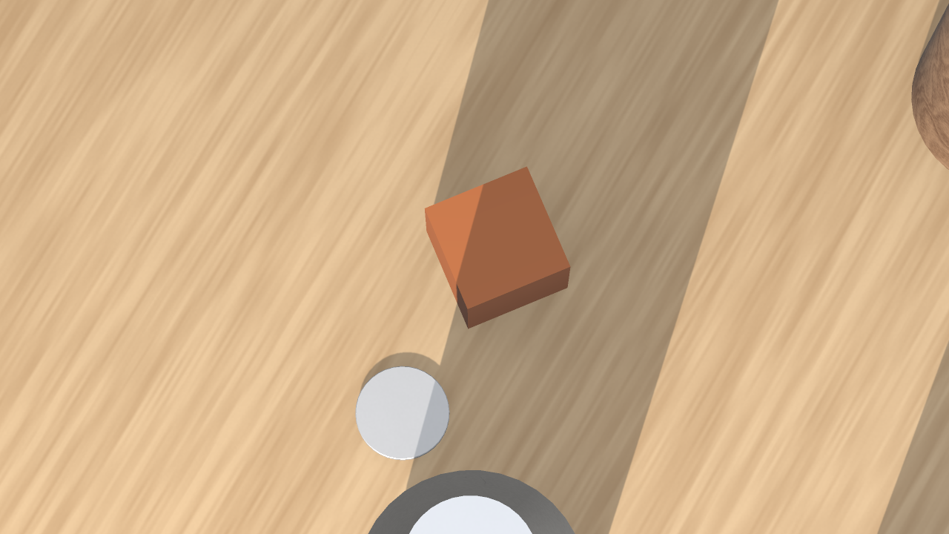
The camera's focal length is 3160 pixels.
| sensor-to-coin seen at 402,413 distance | 33.7 inches |
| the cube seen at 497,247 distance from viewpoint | 33.0 inches |
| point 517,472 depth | 33.7 inches |
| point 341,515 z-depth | 33.6 inches |
